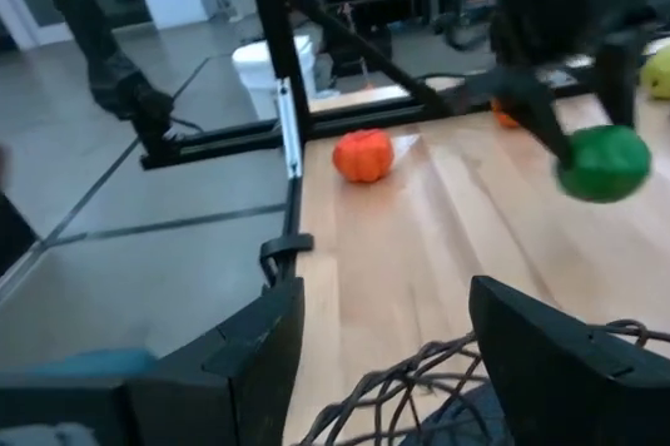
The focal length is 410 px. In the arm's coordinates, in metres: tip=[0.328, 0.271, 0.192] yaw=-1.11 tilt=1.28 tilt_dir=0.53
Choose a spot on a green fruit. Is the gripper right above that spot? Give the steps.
Green fruit: at (605, 176)
Where the gripper would land: below the image
Offset right in the image: about 0.165 m
Offset up in the image: about 0.188 m
Image right, in the arm's axes = (cos(yaw), sin(yaw)) = (cos(-1.11), sin(-1.11)) = (0.445, -0.896)
Image up, in the arm's axes = (-sin(yaw), cos(yaw)) = (0.896, 0.445)
Move = offset right * image right + offset up * image up = 0.165 * (0.445, -0.896) + 0.188 * (0.896, 0.445) = (0.242, -0.064) m
Goal = tip + move = (0.328, 0.271) + (0.242, -0.064) = (0.570, 0.207) m
Length of the move = sqrt(0.242^2 + (-0.064)^2) = 0.250 m
Lined up (within 0.02 m)? 0.250 >= 0.02, so no
